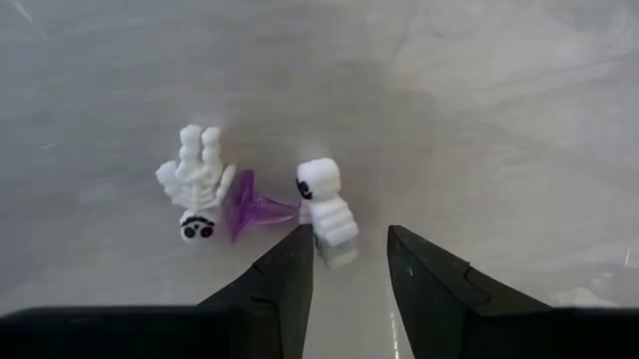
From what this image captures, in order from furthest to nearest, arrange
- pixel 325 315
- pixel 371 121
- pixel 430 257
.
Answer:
pixel 325 315, pixel 371 121, pixel 430 257

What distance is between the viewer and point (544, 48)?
0.335ft

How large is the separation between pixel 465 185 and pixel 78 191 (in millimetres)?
127

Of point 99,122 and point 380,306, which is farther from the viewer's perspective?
point 380,306

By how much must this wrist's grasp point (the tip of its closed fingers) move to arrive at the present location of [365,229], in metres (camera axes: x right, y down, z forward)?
(0.006, -0.002, 0.007)

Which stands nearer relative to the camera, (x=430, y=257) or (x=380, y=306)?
(x=430, y=257)

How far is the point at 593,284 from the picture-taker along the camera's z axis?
0.146 m

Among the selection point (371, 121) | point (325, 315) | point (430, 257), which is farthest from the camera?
point (325, 315)

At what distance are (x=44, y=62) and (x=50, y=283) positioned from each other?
0.071 metres

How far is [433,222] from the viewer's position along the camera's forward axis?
12.0cm

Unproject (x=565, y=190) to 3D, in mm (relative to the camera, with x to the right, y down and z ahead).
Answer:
(94, 3, 124)

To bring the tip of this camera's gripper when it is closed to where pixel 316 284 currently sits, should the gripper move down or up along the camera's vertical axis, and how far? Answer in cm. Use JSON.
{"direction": "down", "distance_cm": 2.0}

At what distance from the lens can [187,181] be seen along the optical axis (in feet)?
0.293

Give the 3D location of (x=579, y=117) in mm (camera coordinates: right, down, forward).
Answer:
(91, -23, 113)

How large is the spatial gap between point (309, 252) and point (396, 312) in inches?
2.63

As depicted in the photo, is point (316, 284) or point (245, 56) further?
point (316, 284)

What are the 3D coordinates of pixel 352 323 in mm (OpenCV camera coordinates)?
(13, 58, 132)

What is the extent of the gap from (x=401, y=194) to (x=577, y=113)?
0.068 meters

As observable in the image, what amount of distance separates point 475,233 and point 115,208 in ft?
0.417

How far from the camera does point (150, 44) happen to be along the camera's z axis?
0.085 m

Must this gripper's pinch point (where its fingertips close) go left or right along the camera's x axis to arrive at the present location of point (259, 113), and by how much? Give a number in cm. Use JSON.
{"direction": "left", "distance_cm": 2.9}

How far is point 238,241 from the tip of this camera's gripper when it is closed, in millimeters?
39

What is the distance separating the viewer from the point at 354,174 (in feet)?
0.354

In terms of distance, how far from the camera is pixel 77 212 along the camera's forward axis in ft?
0.324

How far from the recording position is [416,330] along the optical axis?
82 mm

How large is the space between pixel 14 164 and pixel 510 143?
0.155m

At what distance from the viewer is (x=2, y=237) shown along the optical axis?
3.86 inches
